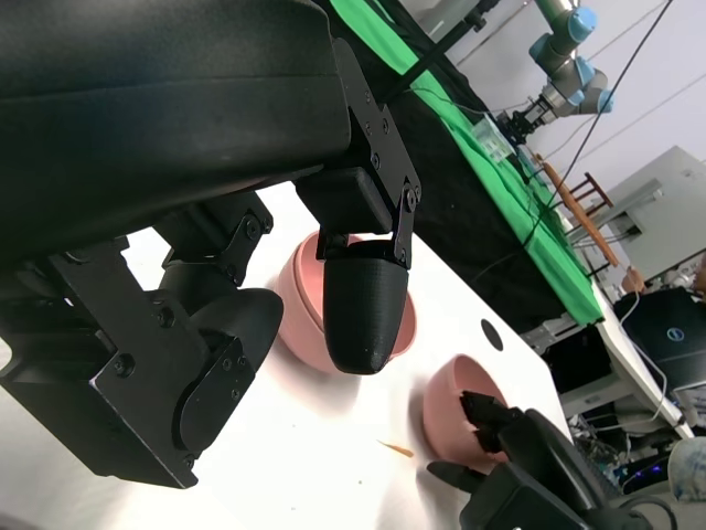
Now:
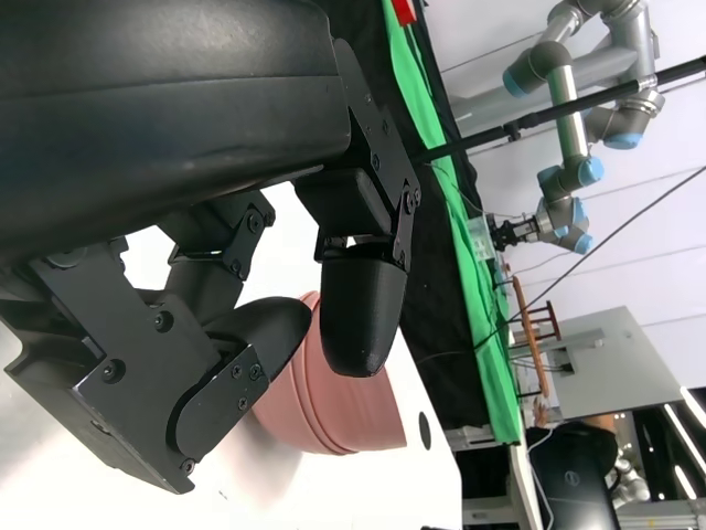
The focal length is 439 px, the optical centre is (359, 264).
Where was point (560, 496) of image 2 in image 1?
[669, 355]
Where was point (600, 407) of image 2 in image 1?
[681, 256]
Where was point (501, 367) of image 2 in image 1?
[558, 254]
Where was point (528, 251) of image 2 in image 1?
[552, 132]
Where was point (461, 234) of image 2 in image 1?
[468, 143]
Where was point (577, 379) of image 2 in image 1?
[647, 237]
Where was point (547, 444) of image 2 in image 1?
[638, 310]
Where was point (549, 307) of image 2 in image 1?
[590, 178]
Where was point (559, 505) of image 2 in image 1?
[670, 363]
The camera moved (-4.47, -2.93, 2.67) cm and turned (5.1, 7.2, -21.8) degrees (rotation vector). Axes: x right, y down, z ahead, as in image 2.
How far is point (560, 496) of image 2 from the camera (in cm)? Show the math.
Match in image 1: (669, 355)
Lens distortion: small
With the camera's turn undone = (669, 355) rotated by (-5.1, -7.2, 21.8) degrees = (543, 483)
Disparity in x = 543 - 560 = -17 px
Pixels from centre = 543 - 359 = 184 px
Depth = (focal length * move right - pixels from centre * move ahead) / disparity = (439 * (-4.47) - 184 * 2.67) / (-17) = (-1962.33 - 491.28) / (-17) = -2453.61 / (-17) = 144.3 cm
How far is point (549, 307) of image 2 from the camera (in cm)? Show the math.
Match in image 1: (590, 178)
Lens distortion: small
With the camera's turn undone = (590, 178) rotated by (-5.1, -7.2, 21.8) degrees = (531, 297)
Disparity in x = 531 - 549 = -18 px
Pixels from centre = 531 - 359 = 172 px
Depth = (focal length * move right - pixels from centre * move ahead) / disparity = (439 * (-4.47) - 172 * 2.67) / (-18) = (-1962.33 - 459.24) / (-18) = -2421.57 / (-18) = 134.5 cm
